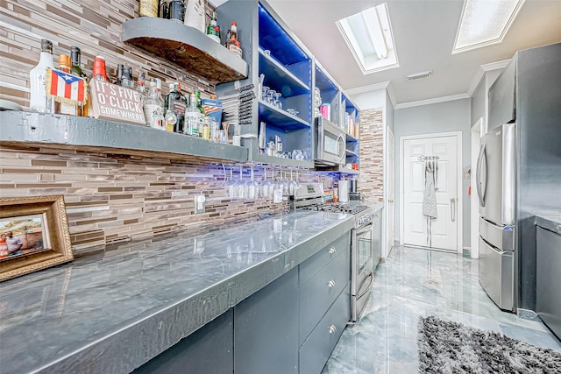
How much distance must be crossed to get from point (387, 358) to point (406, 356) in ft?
0.49

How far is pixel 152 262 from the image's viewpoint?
33.6 inches

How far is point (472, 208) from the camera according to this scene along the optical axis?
3.96 metres

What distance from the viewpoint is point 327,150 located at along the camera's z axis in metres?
2.34

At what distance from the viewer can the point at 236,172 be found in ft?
5.78

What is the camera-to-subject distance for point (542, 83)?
86.0 inches

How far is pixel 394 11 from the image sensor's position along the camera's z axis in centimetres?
216

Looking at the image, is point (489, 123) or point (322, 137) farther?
point (489, 123)

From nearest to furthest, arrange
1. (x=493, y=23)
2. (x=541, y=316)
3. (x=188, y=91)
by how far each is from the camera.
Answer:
1. (x=188, y=91)
2. (x=541, y=316)
3. (x=493, y=23)

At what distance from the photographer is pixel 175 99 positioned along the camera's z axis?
118cm

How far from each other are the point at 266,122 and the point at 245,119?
69 cm

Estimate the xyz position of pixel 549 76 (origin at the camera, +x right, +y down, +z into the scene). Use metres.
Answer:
(2.46, -1.01, 2.17)

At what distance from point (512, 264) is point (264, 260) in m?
2.68

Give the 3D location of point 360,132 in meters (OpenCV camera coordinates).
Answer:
(1.41, -0.95, 4.15)

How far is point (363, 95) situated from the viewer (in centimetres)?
405

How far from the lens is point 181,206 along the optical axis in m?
1.37

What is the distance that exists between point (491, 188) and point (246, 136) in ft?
8.70

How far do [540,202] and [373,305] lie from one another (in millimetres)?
1804

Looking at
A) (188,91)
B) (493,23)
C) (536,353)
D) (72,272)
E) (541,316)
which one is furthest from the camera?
(493,23)

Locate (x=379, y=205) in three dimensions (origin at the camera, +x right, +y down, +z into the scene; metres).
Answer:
(1.41, 0.26, 3.36)

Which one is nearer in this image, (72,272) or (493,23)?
(72,272)

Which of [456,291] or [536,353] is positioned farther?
[456,291]

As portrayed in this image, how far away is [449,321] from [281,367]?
1.85 meters
